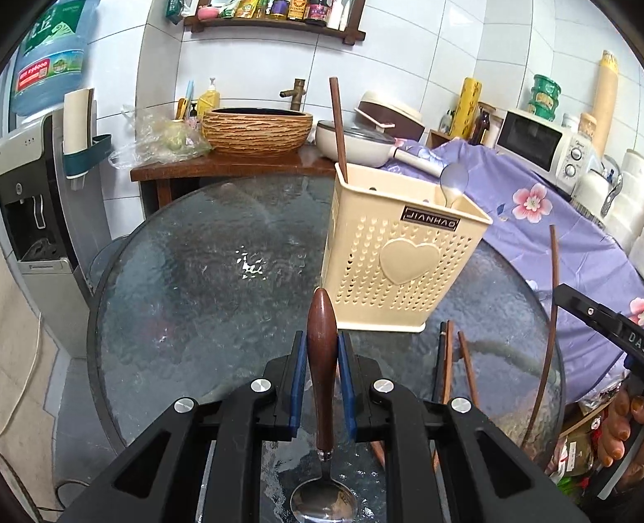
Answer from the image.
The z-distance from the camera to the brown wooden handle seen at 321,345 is 11 centimeters.
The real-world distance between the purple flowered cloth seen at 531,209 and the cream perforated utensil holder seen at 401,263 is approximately 81 centimeters.
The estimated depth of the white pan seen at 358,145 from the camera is 73 centimeters.
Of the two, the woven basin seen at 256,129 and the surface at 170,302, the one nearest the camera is the surface at 170,302.
